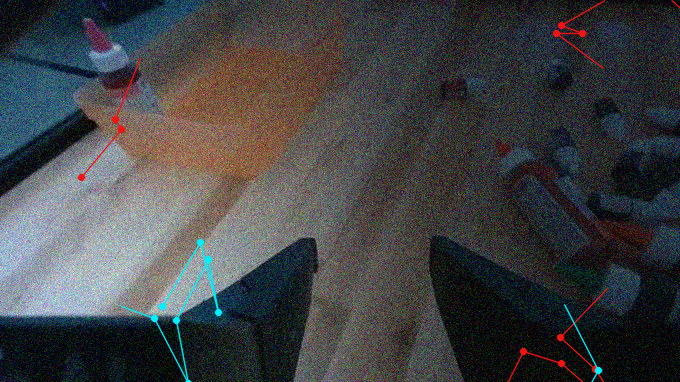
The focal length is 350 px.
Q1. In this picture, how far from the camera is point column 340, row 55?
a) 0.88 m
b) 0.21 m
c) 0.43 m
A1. c

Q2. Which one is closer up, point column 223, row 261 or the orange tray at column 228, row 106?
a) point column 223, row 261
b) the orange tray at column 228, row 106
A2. a

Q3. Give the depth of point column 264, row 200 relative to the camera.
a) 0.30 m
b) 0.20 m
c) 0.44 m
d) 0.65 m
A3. a

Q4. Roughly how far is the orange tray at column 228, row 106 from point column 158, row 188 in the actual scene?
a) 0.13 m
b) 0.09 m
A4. a

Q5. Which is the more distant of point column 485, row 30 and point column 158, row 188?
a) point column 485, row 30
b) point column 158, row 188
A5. a

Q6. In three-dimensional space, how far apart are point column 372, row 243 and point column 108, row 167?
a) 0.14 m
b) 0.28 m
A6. b

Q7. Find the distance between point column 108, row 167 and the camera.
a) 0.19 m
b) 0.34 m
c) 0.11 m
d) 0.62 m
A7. b

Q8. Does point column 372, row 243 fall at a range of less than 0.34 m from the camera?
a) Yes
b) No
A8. a

